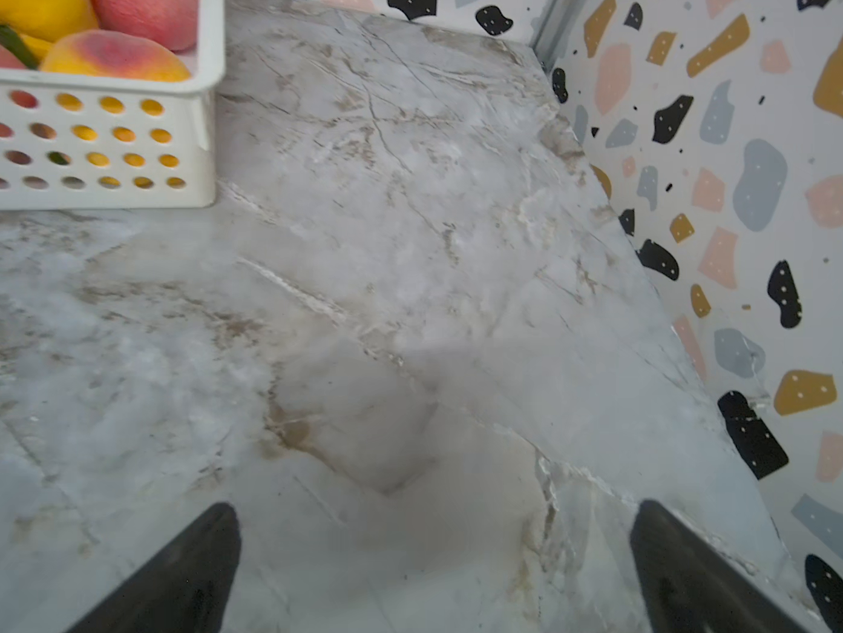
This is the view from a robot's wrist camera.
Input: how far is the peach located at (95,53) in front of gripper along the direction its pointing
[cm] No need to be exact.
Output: 15 cm
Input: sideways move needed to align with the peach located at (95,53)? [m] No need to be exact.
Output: Left: 0.16 m
